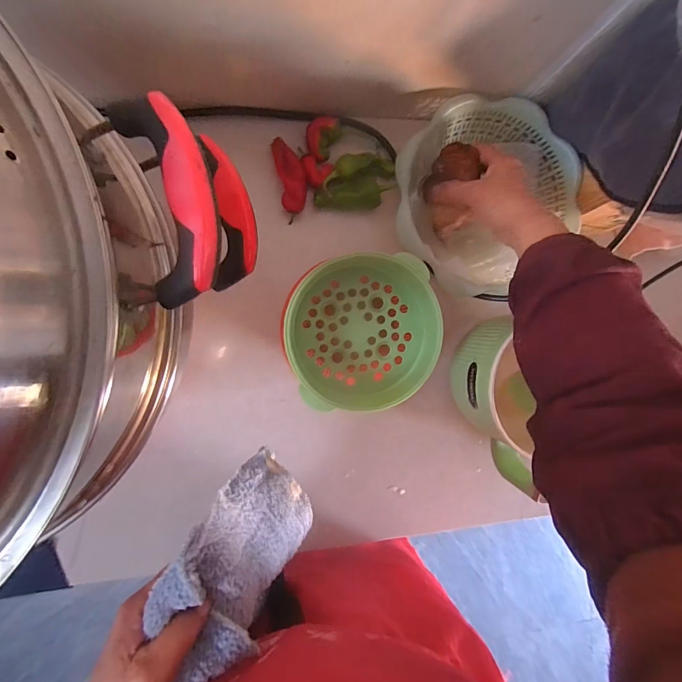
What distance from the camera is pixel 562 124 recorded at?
43.6 centimetres

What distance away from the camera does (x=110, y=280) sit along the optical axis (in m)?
0.161

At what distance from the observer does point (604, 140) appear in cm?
38.7

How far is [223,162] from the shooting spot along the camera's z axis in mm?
226

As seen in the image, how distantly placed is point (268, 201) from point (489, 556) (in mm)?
1459

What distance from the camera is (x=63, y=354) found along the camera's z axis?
0.145m

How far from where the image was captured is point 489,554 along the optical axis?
131.6 centimetres

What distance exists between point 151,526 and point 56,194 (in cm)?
45.9

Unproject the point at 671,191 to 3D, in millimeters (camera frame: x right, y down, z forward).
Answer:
(326, -148, 349)

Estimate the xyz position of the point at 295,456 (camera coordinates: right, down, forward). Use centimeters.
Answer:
(-6.1, 15.6, 48.1)

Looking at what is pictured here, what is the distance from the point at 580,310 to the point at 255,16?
384mm

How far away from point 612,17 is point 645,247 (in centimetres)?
28.9

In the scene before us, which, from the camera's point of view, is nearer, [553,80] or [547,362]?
[547,362]

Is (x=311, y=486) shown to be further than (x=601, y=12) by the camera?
Yes

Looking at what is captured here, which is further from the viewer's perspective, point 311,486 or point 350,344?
point 311,486

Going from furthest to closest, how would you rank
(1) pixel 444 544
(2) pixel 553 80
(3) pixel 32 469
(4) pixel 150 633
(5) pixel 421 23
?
(1) pixel 444 544 → (2) pixel 553 80 → (5) pixel 421 23 → (4) pixel 150 633 → (3) pixel 32 469

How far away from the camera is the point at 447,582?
1.218 meters

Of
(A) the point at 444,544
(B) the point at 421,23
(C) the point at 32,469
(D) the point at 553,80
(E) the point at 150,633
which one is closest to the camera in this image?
(C) the point at 32,469

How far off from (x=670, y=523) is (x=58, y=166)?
1.047 feet

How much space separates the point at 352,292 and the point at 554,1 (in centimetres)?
32.0

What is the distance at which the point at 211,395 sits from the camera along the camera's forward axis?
1.452ft

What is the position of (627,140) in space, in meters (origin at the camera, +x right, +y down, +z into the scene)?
(0.292, -0.204, 0.361)

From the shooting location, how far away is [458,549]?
4.173 ft
